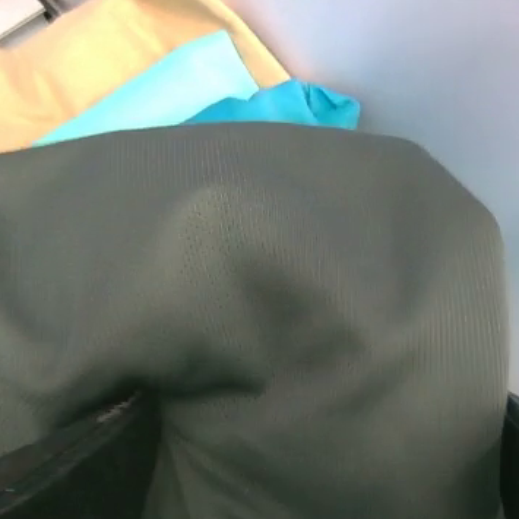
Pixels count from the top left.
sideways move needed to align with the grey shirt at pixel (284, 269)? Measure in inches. Should be 0.3 in left.
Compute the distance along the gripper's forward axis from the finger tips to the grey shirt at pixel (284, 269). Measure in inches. Looks like 0.4 in.
